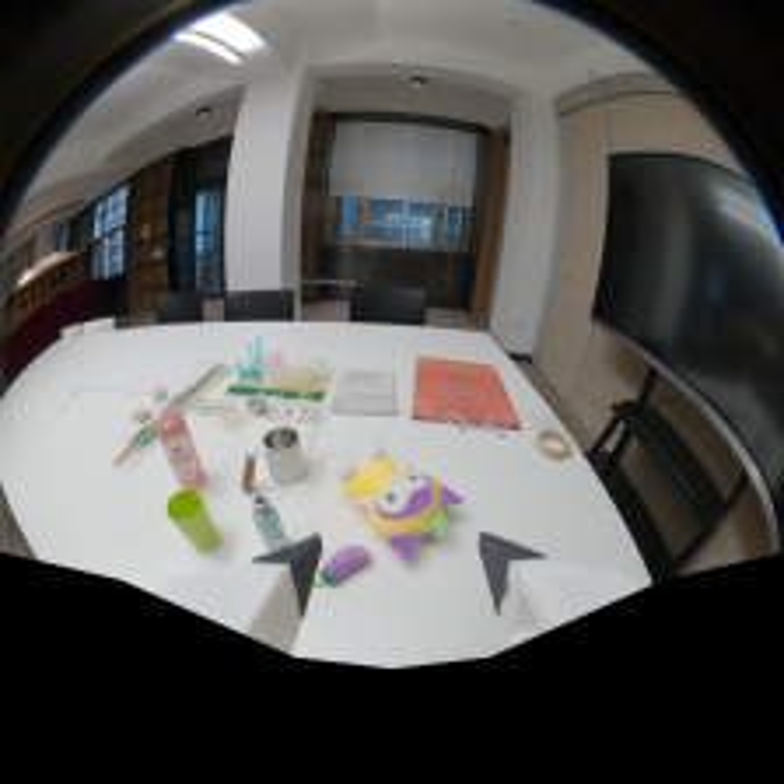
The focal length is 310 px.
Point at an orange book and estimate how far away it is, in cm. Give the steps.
Position in the image: (467, 393)
Opposite edges: (413, 387), (510, 398)
Size in pixels = √((510 - 413)² + (398 - 387)²) = 98 px
Actual size ≈ 29.9 cm
Distance = focal length · actual size / size in pixels = 310 · 29.9 / 98 = 94.6 cm
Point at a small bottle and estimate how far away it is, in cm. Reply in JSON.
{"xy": [267, 519], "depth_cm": 38.0}
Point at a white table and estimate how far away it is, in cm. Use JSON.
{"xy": [561, 509], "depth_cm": 53.0}
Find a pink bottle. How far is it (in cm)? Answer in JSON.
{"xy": [180, 453], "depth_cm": 45.2}
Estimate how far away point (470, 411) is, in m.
0.806
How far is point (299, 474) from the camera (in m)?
0.563
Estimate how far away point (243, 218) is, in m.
2.343
